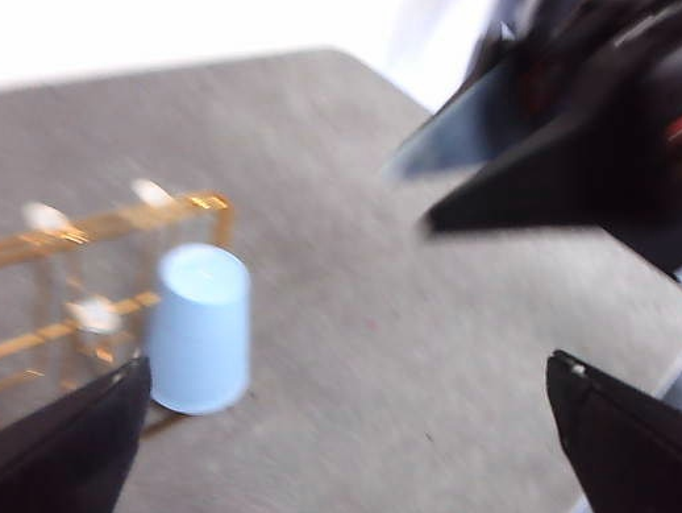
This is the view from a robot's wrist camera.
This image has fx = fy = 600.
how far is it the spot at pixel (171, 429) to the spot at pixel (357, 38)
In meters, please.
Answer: Roughly 0.889 m.
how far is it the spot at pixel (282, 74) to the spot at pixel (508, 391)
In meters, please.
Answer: Roughly 0.645 m.
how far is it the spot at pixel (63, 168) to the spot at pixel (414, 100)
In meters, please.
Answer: Roughly 0.608 m.
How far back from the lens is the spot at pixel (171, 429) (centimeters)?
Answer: Roughly 48.9 cm.
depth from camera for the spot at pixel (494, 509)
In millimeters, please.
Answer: Roughly 512 mm.
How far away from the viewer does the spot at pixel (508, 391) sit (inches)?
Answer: Roughly 24.3 in.
